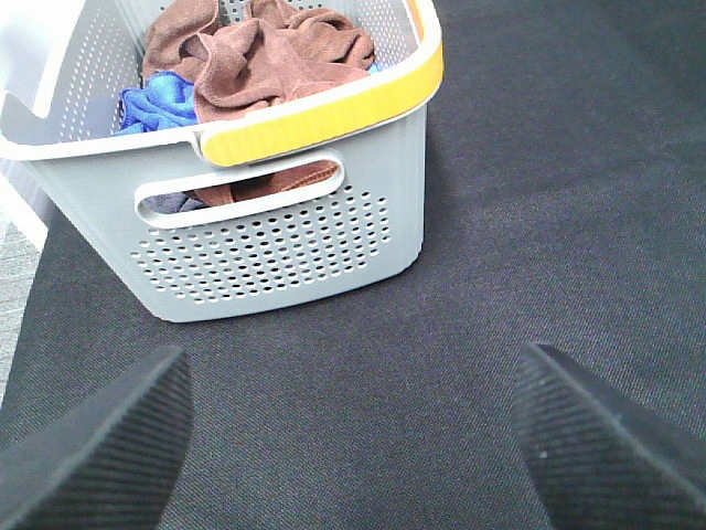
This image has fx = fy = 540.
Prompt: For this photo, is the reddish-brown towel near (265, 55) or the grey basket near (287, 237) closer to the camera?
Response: Pretty sure it's the grey basket.

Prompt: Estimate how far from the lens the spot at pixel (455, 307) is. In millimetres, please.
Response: That's 410 mm.

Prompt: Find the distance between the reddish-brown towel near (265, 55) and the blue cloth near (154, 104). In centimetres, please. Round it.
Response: Somewhere around 11 cm.

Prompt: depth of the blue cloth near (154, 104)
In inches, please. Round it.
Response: It's roughly 19 in from the lens.

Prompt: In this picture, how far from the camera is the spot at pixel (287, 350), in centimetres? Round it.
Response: About 41 cm from the camera.

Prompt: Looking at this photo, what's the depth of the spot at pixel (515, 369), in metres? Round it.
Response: The spot at pixel (515, 369) sits about 0.37 m away.

